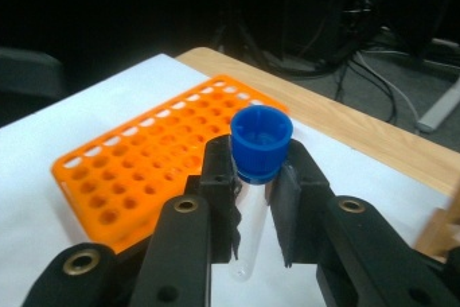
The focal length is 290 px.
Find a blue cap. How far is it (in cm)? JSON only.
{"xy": [261, 125], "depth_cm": 7.2}
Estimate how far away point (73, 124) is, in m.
0.43
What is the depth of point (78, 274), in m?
0.05
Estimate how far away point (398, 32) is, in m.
1.59
